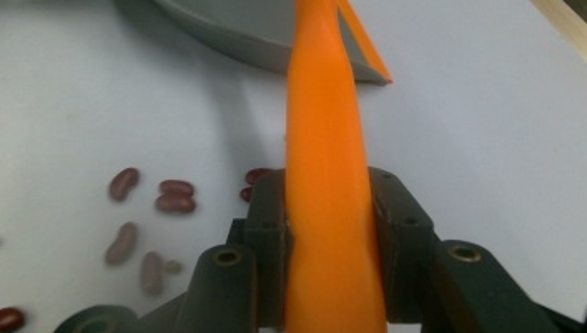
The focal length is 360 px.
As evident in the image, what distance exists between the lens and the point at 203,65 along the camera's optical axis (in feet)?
0.666

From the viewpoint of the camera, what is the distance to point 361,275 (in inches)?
2.95

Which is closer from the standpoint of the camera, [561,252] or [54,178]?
[54,178]

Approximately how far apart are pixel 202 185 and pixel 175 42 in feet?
0.321

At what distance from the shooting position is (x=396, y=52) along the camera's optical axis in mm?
247

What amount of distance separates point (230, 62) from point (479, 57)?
18.1 centimetres

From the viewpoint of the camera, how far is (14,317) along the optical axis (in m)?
0.114

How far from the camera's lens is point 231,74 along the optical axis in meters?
0.203

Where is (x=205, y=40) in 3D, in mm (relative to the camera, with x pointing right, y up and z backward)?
(-49, 70, -204)

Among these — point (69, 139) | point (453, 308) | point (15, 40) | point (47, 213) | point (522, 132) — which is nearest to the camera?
point (453, 308)

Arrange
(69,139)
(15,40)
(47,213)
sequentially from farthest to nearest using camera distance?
(15,40), (69,139), (47,213)

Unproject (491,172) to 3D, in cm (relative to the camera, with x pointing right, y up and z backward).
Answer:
(10.9, -0.3, -20.0)

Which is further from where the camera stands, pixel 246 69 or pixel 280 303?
pixel 246 69

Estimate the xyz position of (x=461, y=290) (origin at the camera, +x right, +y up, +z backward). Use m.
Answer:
(0.027, -0.020, -0.058)

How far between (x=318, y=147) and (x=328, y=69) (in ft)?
0.076

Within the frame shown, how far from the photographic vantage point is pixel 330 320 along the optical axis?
7.1 cm

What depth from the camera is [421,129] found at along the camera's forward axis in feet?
0.685

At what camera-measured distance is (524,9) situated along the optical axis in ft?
1.058

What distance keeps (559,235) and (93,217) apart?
0.721 ft

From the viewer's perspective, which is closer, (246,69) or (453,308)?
(453,308)

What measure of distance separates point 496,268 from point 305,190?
42 millimetres

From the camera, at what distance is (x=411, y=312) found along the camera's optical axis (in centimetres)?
7.7

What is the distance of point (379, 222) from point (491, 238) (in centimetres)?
12.2
